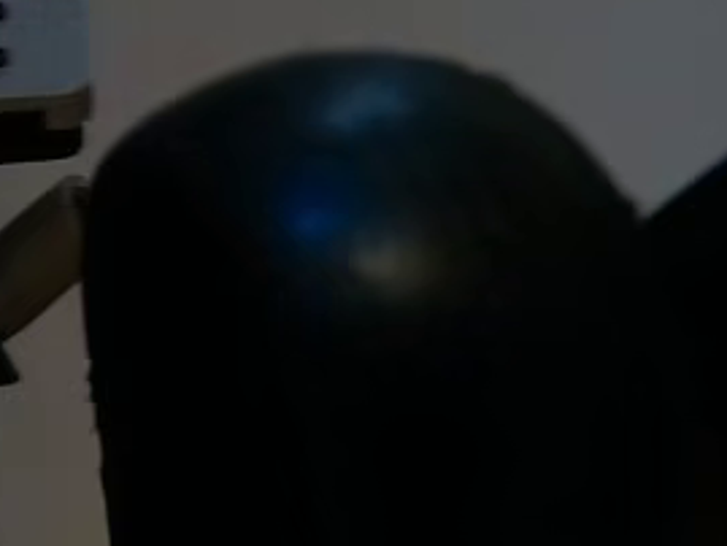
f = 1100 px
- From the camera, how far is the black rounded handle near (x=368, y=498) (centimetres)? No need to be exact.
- 6 centimetres
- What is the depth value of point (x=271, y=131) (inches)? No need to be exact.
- 3 inches
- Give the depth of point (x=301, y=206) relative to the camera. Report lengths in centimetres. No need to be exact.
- 6 centimetres
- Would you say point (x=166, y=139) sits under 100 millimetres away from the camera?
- yep
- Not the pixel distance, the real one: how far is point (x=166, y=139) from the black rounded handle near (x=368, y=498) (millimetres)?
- 25 millimetres
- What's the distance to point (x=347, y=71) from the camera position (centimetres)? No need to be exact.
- 8 centimetres
